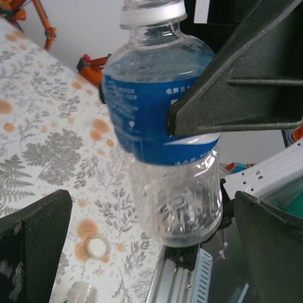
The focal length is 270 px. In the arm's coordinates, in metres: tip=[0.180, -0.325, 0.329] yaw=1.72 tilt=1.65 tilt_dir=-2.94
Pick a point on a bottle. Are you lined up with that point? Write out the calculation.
Bottle: pixel (158, 121)
Spot straight below the gripper: (151, 195)
Offset right in the image: about -0.020 m, ignoring height (the point only appears right of the landing spot because of the viewpoint)
Offset up in the image: about 0.008 m
Image right, in the arm's axes = (cos(yaw), sin(yaw)) = (cos(1.72), sin(1.72)) = (-0.149, 0.989)
Image up, in the arm's axes = (-sin(yaw), cos(yaw)) = (-0.989, -0.149)
Move = offset right * image right + offset up * image up = -0.020 * (-0.149, 0.989) + 0.008 * (-0.989, -0.149) = (-0.005, -0.021) m
Target = tip + move = (0.180, -0.325) + (-0.005, -0.021) = (0.175, -0.346) m
Length of the move = sqrt((-0.005)^2 + (-0.021)^2) = 0.022 m
Lined up (within 0.02 m)? 0.022 >= 0.02, so no
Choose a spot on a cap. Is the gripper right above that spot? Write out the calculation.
Cap: pixel (96, 248)
Spot straight below the gripper: (151, 195)
Offset right in the image: about 0.070 m, ignoring height (the point only appears left of the landing spot because of the viewpoint)
Offset up in the image: about 0.126 m, ignoring height (the point only appears below the landing spot because of the viewpoint)
Image right, in the arm's axes = (cos(yaw), sin(yaw)) = (cos(1.72), sin(1.72)) = (-0.149, 0.989)
Image up, in the arm's axes = (-sin(yaw), cos(yaw)) = (-0.989, -0.149)
Move = offset right * image right + offset up * image up = 0.070 * (-0.149, 0.989) + 0.126 * (-0.989, -0.149) = (-0.135, 0.050) m
Target = tip + move = (0.180, -0.325) + (-0.135, 0.050) = (0.045, -0.275) m
Length of the move = sqrt((-0.135)^2 + 0.050^2) = 0.144 m
Lined up (within 0.02 m)? 0.144 >= 0.02, so no
